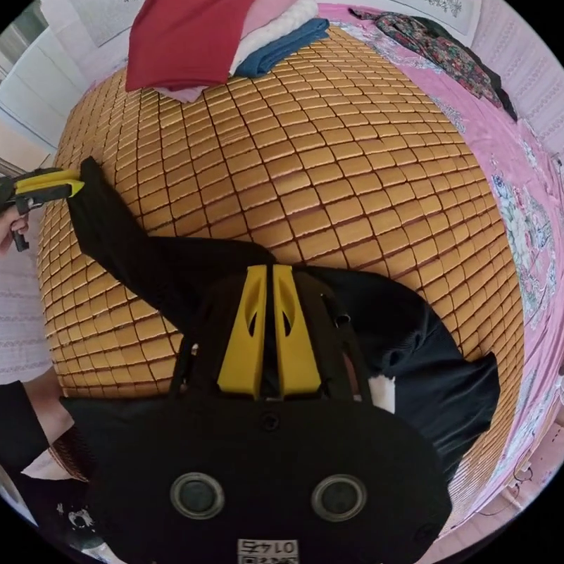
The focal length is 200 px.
**Question:** What's the z-distance of the surface at x=140, y=392 from the camera, in mm? Just the number.
**Answer:** 198

**Question:** How far back from the lens is the surface at x=299, y=203, in mm? Just the number.
**Answer:** 213

**Question:** Where along the depth axis is the surface at x=432, y=289, counting from the camera, in mm? Just the number.
**Answer:** 213

**Question:** Check whether the distance from the camera to the surface at x=329, y=182 is below 300 mm.
**Answer:** yes

**Question:** Could you tell me how far apart the surface at x=133, y=178 and the surface at x=272, y=126 really are, in mm? Just the number.
**Answer:** 217

**Question:** How far from the camera would you say the surface at x=272, y=126 is, in mm? Just the number.
**Answer:** 218

**Question:** Is the surface at x=133, y=178 more than 90 mm from where the picture was taken?
**Answer:** yes

